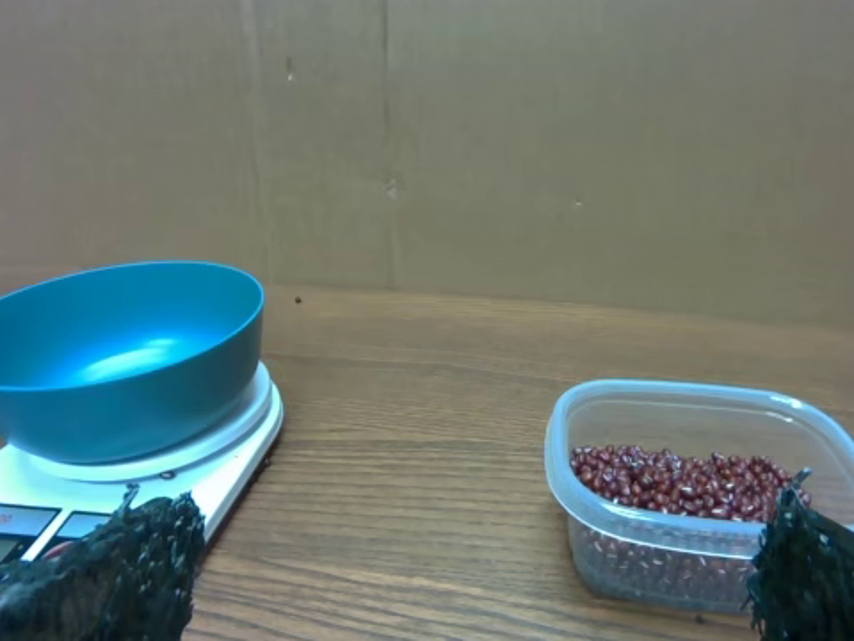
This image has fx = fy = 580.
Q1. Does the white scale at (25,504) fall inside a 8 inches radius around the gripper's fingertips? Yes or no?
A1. No.

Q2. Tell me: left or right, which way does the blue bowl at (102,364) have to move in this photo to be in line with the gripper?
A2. Right.

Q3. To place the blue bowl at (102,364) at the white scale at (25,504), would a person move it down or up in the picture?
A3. Down.

